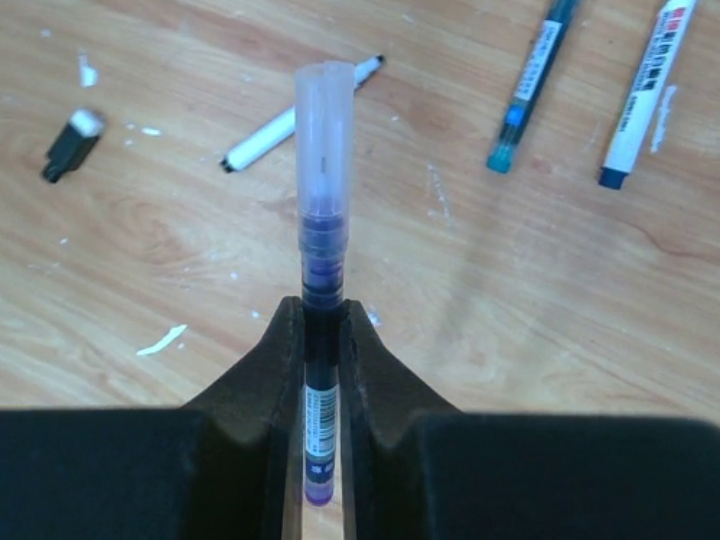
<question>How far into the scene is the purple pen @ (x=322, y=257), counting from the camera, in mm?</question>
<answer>122mm</answer>
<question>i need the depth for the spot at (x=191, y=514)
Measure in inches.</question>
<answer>1.2in</answer>
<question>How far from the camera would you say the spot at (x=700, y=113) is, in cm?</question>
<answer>21.8cm</answer>
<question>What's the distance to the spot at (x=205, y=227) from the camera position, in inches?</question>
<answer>10.5in</answer>
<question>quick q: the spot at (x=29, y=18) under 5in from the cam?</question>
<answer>No</answer>
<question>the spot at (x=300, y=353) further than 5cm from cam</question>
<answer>Yes</answer>
